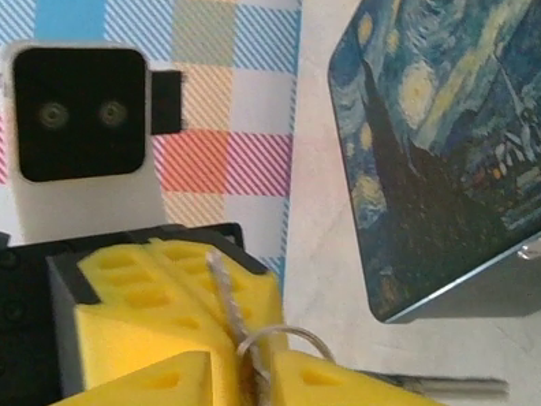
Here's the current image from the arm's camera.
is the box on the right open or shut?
shut
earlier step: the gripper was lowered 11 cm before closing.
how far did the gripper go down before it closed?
it went down 11 cm.
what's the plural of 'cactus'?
cacti or cactuses
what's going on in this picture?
a yellow gripper is at some keys on a ring, with a starry night box on the right and a checked cloth on the left.
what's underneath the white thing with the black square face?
a colourful checked cloth
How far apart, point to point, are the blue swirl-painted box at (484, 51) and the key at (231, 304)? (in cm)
15.4 centimetres
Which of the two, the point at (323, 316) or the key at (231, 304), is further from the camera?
the point at (323, 316)
